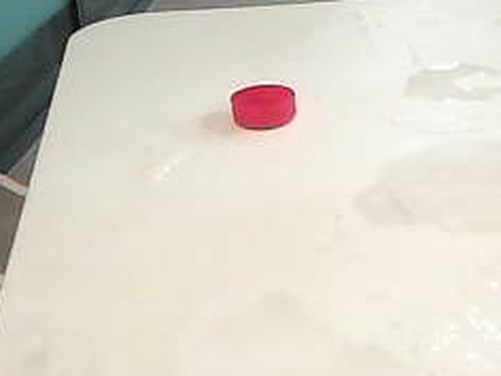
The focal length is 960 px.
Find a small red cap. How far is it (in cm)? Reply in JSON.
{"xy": [264, 107], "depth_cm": 47.7}
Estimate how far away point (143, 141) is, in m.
0.472
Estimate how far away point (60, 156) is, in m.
0.464
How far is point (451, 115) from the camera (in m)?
0.472
